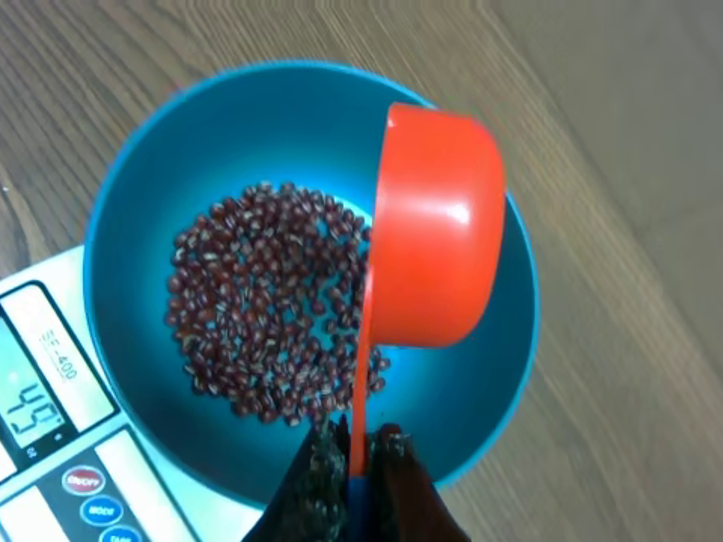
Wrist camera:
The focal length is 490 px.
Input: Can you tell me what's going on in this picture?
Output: A gripper holds an orange-red scoop tipped over a blue bowl of dark reddish-brown beans, which sits on a digital scale on a wood-grain surface.
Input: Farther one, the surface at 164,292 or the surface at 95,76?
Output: surface at 95,76
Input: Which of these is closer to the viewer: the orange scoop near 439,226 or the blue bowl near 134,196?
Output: orange scoop
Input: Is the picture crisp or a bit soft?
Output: A bit soft and blurry
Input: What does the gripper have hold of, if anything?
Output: The handle of an orange-red scoop
